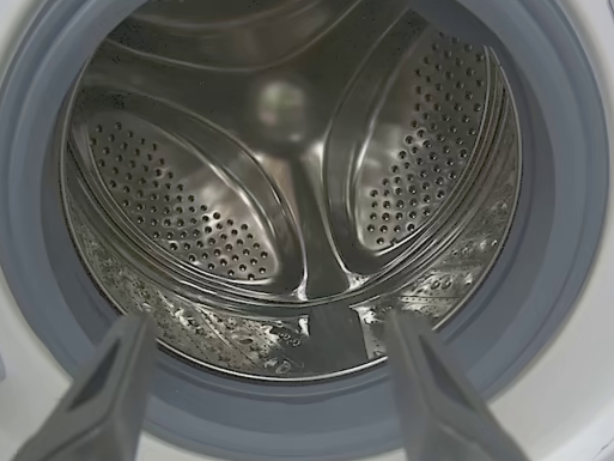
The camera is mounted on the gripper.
Find the depth of pixel x=435, y=126.
=> Roughly 761 mm
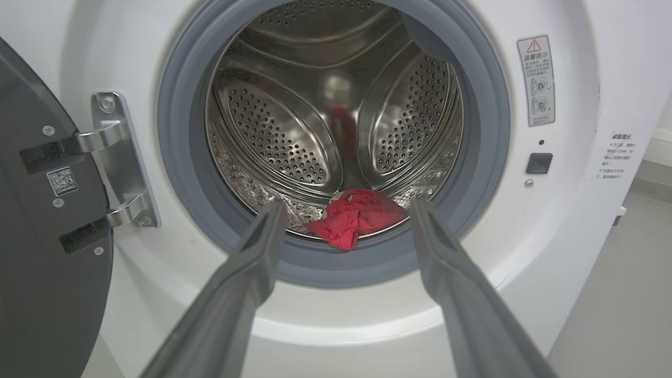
Find the depth of pixel x=139, y=339.
=> Roughly 413 mm
